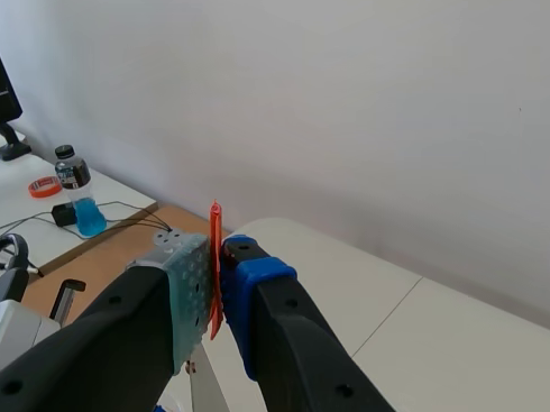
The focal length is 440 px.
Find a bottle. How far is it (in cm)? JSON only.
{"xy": [71, 170], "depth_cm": 97.6}
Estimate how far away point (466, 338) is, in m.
0.486
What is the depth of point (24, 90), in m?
1.449
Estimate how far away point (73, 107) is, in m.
1.270
